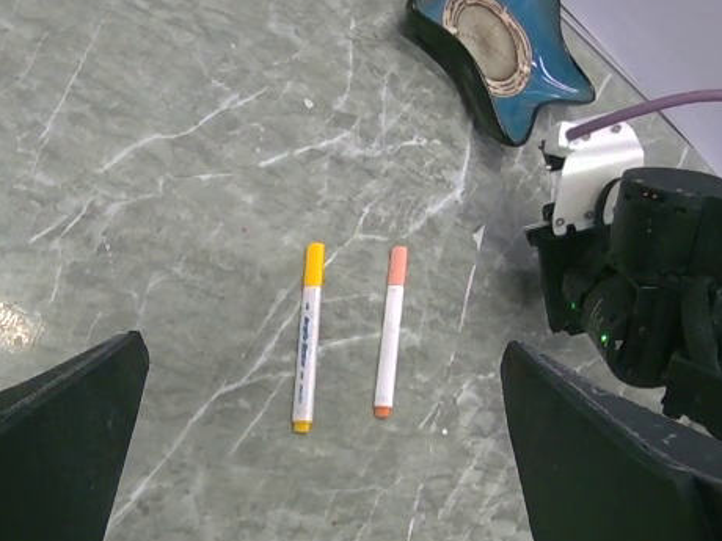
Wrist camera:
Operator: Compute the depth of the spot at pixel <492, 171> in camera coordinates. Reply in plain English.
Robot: That's 53.6 centimetres.
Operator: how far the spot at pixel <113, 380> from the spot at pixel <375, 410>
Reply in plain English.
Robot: 30.1 centimetres or so.
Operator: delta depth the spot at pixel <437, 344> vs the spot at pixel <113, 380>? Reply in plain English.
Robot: 33.2 centimetres, approximately.
